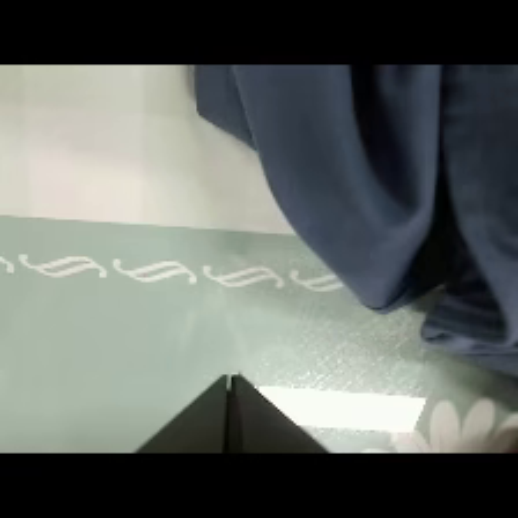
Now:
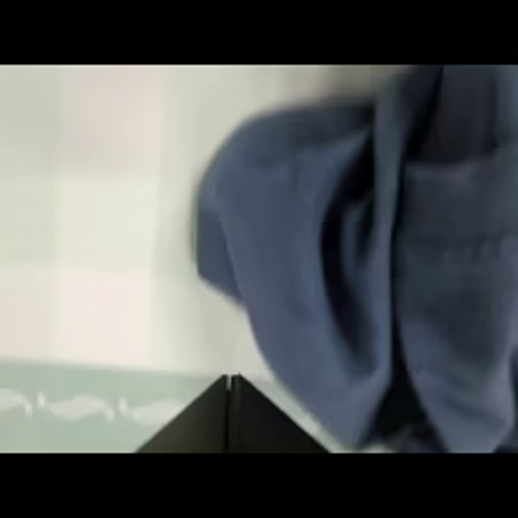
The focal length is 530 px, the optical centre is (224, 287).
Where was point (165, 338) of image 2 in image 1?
[160, 188]
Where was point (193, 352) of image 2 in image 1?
[193, 205]
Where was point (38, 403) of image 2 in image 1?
[19, 260]
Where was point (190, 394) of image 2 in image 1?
[191, 252]
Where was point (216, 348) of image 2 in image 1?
[219, 200]
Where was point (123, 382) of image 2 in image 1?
[115, 239]
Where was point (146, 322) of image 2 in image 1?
[138, 169]
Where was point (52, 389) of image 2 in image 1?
[35, 246]
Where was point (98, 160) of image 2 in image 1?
out of view
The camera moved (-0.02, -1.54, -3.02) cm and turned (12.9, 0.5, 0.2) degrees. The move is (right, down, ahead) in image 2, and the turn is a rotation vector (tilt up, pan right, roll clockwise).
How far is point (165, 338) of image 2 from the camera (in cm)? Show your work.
In image 1: (160, 188)
Lens distortion: small
Corrected for the turn = (160, 188) rotated by (-12.9, -0.5, -0.2) degrees = (156, 309)
Parallax in y = 309 - 338 = -29 px
Pixels from centre = 309 - 287 = 22 px
Depth = (focal length · move down - pixels from centre · move ahead) / parallax = (530 · (-1.54) - 22 · (-3.02)) / (-29) = (-816.2 - (-66.44)) / (-29) = -749.76 / (-29) = 25.9 cm
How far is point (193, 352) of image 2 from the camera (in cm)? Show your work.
In image 1: (193, 205)
Lens distortion: small
Corrected for the turn = (193, 205) rotated by (-12.9, -0.5, -0.2) degrees = (189, 325)
Parallax in y = 325 - 352 = -27 px
Pixels from centre = 325 - 287 = 38 px
Depth = (focal length · move down - pixels from centre · move ahead) / parallax = (530 · (-1.54) - 38 · (-3.02)) / (-27) = (-816.2 - (-114.76)) / (-27) = -701.44 / (-27) = 26.0 cm
